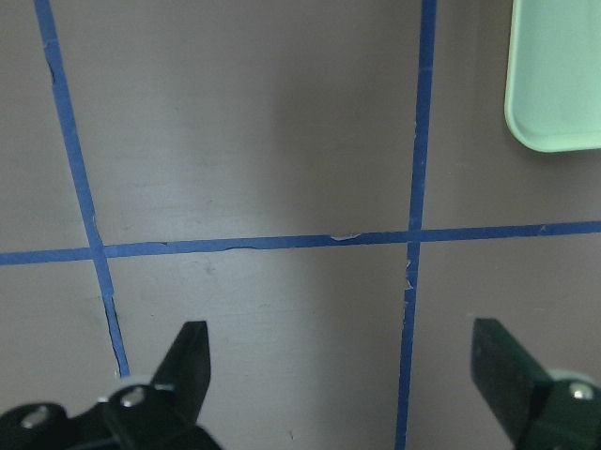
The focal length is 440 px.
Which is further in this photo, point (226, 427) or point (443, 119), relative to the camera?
point (226, 427)

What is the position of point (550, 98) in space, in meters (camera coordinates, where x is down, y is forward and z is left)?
(-0.086, 0.303, -0.168)

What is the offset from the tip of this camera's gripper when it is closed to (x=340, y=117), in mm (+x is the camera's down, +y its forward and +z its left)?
(-112, 145, -11)

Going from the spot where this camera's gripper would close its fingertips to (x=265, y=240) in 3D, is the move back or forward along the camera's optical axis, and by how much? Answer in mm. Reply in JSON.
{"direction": "forward", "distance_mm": 175}

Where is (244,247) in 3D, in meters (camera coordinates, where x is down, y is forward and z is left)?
(0.018, 0.335, 0.048)

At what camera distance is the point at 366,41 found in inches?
11.30

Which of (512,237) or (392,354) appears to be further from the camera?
(392,354)

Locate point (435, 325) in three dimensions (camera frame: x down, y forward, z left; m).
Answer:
(0.086, 0.369, -0.107)

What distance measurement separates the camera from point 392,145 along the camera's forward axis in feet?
1.025

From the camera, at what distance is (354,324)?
364 millimetres

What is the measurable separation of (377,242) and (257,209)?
3.73 inches

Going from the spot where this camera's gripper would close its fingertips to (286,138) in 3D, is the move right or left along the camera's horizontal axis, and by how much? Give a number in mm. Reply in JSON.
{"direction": "left", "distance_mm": 26}

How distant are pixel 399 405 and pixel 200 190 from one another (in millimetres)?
260

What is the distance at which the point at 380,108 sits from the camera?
303 mm

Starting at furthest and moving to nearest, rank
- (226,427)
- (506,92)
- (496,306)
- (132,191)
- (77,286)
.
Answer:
(226,427), (496,306), (77,286), (132,191), (506,92)

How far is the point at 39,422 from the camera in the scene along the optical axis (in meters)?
0.090

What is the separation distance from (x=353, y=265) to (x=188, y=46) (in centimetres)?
19.6

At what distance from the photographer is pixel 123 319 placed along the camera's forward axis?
353 mm

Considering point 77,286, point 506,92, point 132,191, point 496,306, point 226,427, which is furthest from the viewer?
point 226,427

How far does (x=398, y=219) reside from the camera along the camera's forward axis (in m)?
0.333

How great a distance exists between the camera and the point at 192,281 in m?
0.343

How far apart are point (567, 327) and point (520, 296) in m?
0.057

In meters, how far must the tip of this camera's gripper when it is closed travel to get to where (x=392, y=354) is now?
0.238

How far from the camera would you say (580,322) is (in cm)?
37.5

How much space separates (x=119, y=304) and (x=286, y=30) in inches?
9.50

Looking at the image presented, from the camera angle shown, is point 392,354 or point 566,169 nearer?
point 566,169

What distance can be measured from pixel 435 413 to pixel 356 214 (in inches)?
8.37
